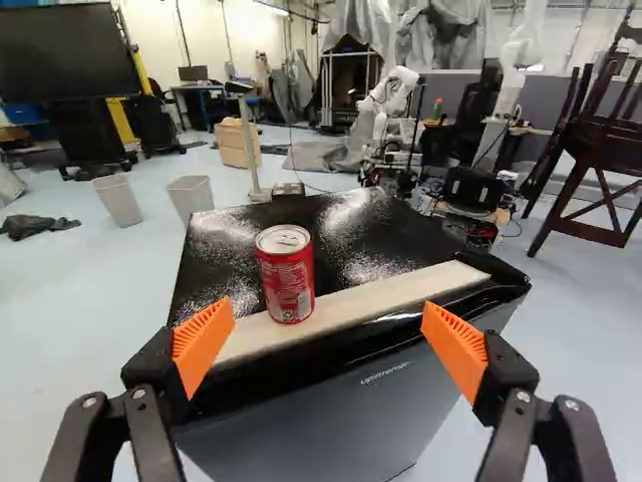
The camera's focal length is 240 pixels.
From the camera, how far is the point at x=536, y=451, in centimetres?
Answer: About 81.0 cm from the camera.
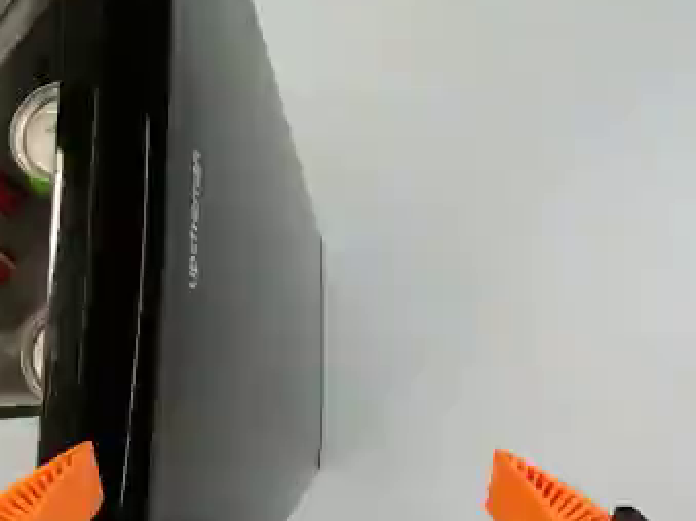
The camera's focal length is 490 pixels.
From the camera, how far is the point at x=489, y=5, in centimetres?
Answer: About 114.5 cm from the camera.
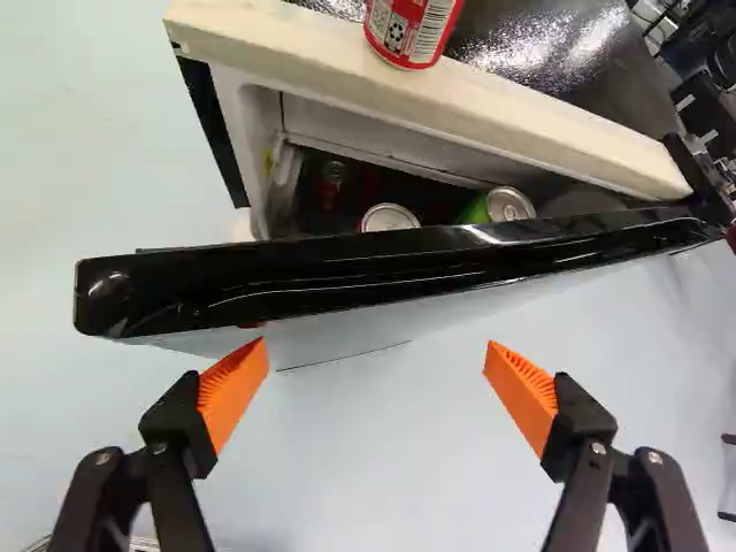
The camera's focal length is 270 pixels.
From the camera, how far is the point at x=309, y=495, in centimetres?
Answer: About 74.7 cm from the camera.
